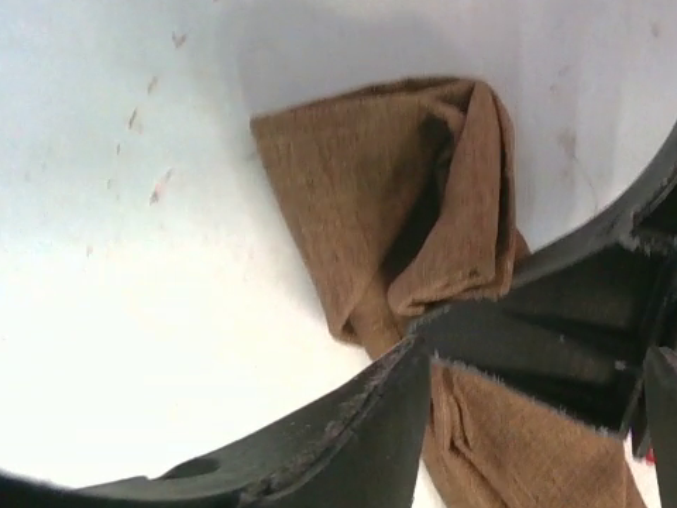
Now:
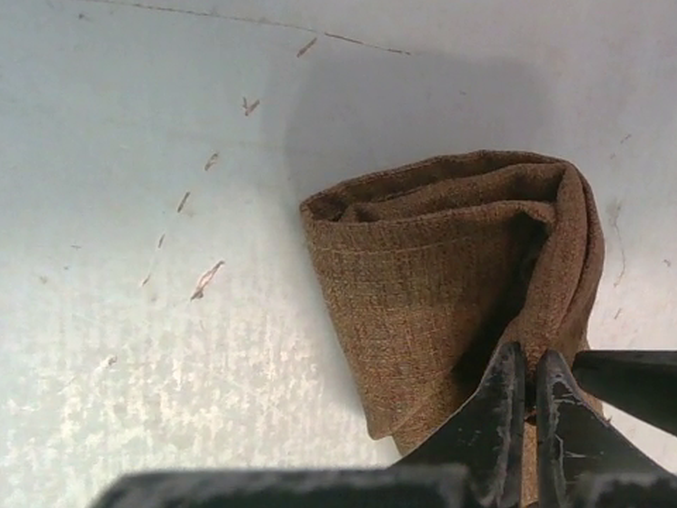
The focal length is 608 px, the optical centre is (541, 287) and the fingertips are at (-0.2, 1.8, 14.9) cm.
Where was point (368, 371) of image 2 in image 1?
[312, 258]
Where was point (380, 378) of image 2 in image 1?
[322, 265]
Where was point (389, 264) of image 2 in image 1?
[313, 149]
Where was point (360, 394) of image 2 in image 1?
[315, 290]
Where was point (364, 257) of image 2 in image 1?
[293, 145]
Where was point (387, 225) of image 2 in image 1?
[307, 112]
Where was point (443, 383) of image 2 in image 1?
[377, 268]
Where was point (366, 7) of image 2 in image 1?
out of view
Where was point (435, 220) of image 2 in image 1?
[345, 108]
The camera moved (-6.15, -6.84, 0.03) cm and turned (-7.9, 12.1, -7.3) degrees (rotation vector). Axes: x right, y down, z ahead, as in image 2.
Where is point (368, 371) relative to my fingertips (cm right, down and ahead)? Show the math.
Match in image 1: (312, 258)
Lens distortion: small
With the camera's turn undone = (312, 258) rotated by (7.9, -12.1, 7.3) degrees = (156, 123)
Disparity in y = 123 - 371 = -248 px
Pixels from centre = 123 - 287 = -164 px
Depth = (focal length * move down - pixels from centre * move ahead) / disparity = (608 * (-6.84) - (-164) * 0.03) / (-248) = (-4158.72 - (-4.92)) / (-248) = -4153.8 / (-248) = 16.7 cm
Right of the camera = (x - centre x) * depth / focal length = (368 - 541) * 16.7 / 608 = -4.8 cm
Down from the camera = (y - centre y) * depth / focal length = (371 - 287) * 16.7 / 608 = 2.3 cm
From the fingertips = (right, down, depth) - fingertips = (-4.8, 2.3, 16.7) - (-0.2, 1.8, 14.9) = (-4.6, 0.5, 1.8) cm
Would closing now pinch that exact spot? maybe
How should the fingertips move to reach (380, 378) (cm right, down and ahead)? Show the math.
Match in image 1: (322, 265)
Lens distortion: small
With the camera's turn undone = (322, 265) rotated by (7.9, -12.1, 7.3) degrees = (168, 133)
Disparity in y = 133 - 378 = -245 px
Pixels from centre = 133 - 287 = -154 px
Depth = (focal length * move down - pixels from centre * move ahead) / disparity = (608 * (-6.84) - (-154) * 0.03) / (-245) = (-4158.72 - (-4.62)) / (-245) = -4154.1 / (-245) = 17.0 cm
Right of the camera = (x - centre x) * depth / focal length = (380 - 541) * 17.0 / 608 = -4.5 cm
Down from the camera = (y - centre y) * depth / focal length = (378 - 287) * 17.0 / 608 = 2.5 cm
From the fingertips = (right, down, depth) - fingertips = (-4.5, 2.5, 17.0) - (-0.2, 1.8, 14.9) = (-4.3, 0.7, 2.1) cm
Would closing now pinch that exact spot? no
